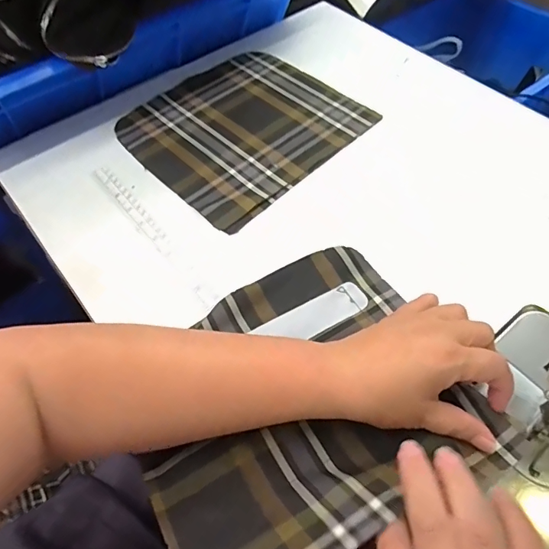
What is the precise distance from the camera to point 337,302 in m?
0.39

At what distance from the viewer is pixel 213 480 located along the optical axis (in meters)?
0.31

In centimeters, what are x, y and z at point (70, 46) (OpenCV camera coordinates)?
(-22.5, -25.2, 48.4)

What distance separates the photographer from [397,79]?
22.52 inches

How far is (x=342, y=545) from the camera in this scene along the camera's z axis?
9.64 inches

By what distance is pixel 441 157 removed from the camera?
506 millimetres

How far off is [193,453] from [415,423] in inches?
6.33

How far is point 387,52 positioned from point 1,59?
467 millimetres

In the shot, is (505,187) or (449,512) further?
(505,187)

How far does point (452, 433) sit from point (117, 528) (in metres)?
0.33

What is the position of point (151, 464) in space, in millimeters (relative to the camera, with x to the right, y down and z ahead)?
(-90, 139, 321)

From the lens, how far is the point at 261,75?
590 mm

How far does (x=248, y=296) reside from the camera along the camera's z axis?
38.8 cm

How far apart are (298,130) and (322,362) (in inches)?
12.34

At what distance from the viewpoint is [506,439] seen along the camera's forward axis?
1.044 ft

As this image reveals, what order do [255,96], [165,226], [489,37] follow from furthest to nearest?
[489,37] > [255,96] > [165,226]

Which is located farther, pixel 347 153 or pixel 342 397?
pixel 347 153

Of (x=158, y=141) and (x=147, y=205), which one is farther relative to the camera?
(x=158, y=141)

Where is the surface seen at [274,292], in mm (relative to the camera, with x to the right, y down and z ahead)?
(0, 16, 392)

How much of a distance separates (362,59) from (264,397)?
1.603 feet

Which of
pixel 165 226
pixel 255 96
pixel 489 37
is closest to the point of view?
pixel 165 226

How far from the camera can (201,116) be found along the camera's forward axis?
54.0cm

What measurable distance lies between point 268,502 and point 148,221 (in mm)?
290
